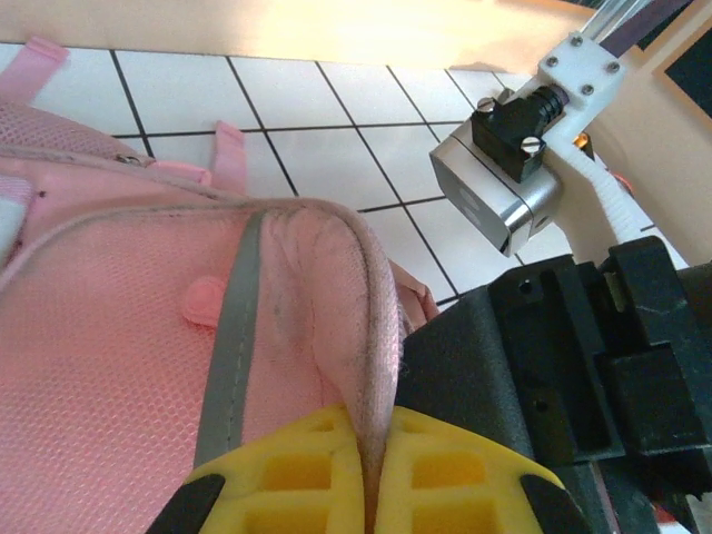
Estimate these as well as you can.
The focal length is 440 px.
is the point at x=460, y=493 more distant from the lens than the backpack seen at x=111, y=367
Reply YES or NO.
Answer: NO.
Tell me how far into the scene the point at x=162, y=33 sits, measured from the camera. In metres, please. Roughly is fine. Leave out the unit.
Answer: 0.37
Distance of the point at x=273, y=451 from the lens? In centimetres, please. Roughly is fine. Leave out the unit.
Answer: 7
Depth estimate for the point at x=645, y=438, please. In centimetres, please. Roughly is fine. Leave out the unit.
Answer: 9
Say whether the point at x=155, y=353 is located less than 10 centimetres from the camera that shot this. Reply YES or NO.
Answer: NO.
